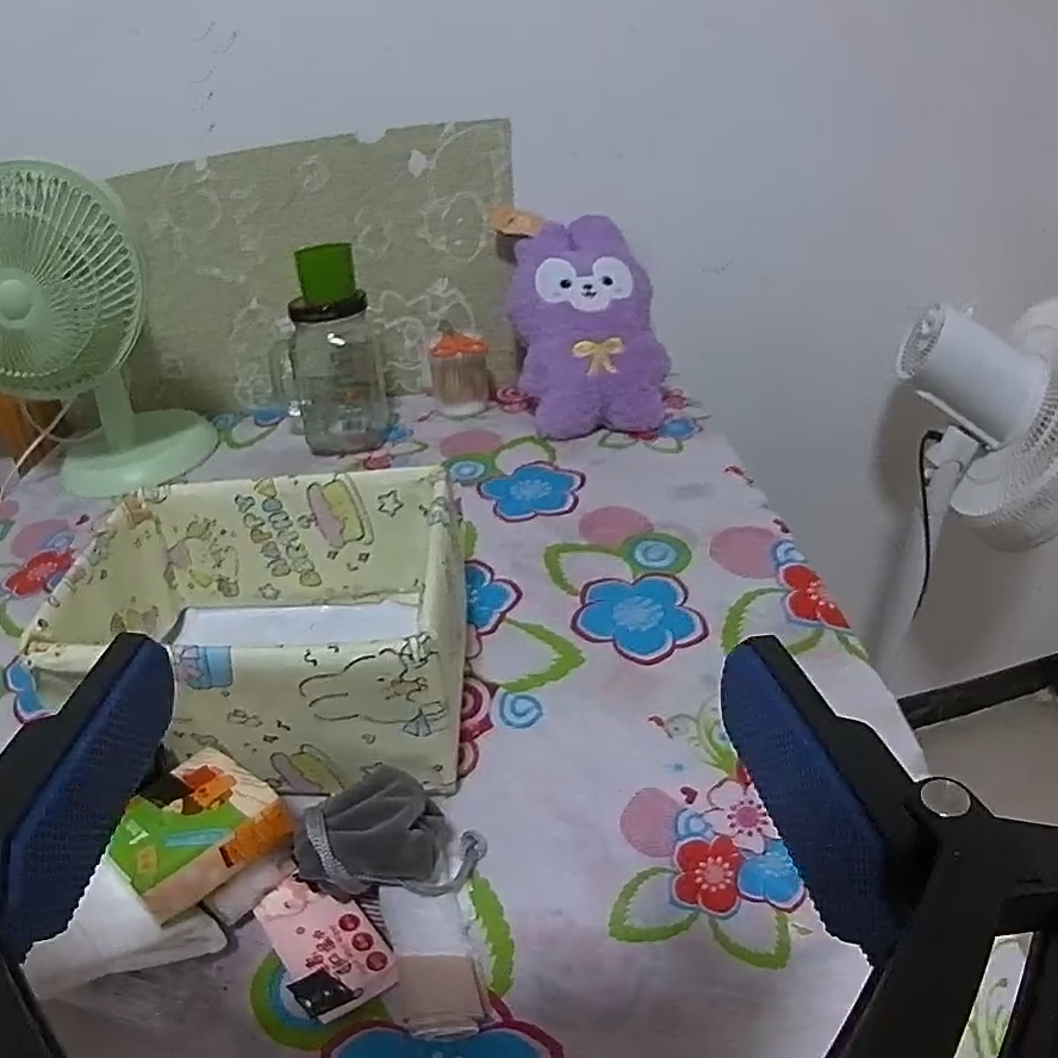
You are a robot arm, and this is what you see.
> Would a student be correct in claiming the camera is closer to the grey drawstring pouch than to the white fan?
yes
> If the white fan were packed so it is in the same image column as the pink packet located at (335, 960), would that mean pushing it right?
no
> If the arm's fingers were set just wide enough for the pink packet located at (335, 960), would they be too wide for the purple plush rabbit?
no
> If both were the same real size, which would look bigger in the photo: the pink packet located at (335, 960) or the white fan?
the pink packet
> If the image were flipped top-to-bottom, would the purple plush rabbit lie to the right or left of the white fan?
left
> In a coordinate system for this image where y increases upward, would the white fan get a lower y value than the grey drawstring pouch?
no
